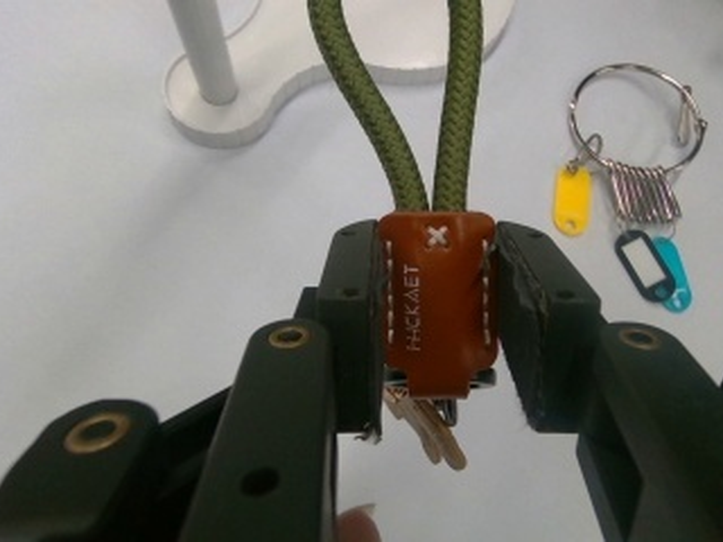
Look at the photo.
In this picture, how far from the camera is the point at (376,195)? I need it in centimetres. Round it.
28 cm.
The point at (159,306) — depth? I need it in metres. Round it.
Maybe 0.26 m.
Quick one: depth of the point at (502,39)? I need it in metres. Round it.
I'd estimate 0.32 m.
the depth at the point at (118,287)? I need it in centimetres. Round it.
Close to 26 cm.
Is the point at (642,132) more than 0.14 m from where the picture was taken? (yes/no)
Yes.
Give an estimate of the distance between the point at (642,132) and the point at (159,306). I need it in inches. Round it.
Roughly 12 in.
